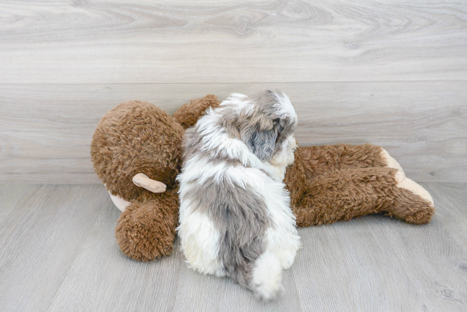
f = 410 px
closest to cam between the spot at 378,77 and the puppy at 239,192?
The puppy at 239,192
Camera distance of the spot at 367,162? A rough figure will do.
781 millimeters
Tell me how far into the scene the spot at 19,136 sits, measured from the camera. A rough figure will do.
828 millimeters
